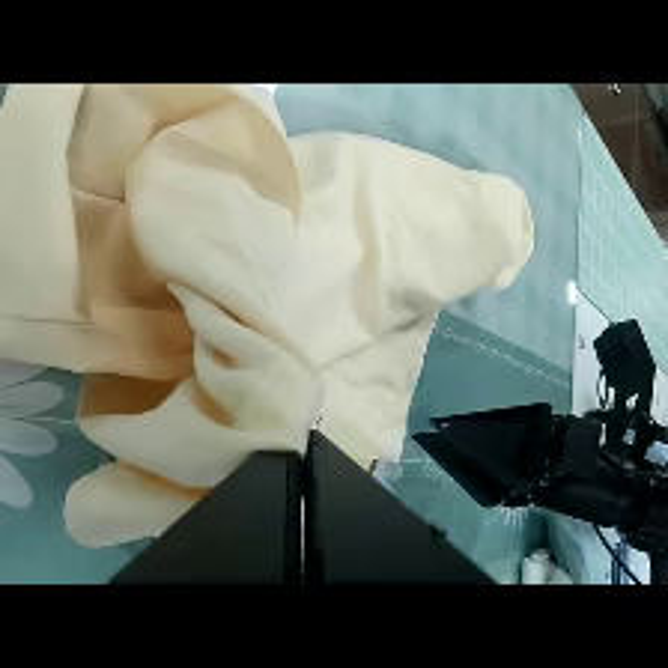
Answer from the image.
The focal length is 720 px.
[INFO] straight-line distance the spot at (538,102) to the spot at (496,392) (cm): 36.3
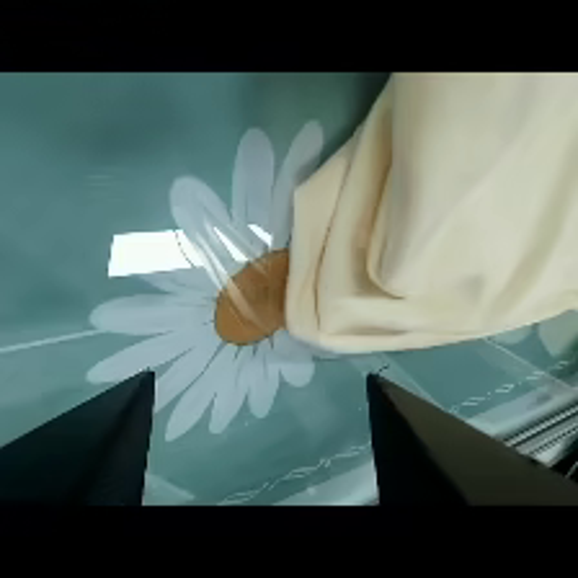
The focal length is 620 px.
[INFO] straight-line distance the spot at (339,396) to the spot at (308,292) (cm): 8.2
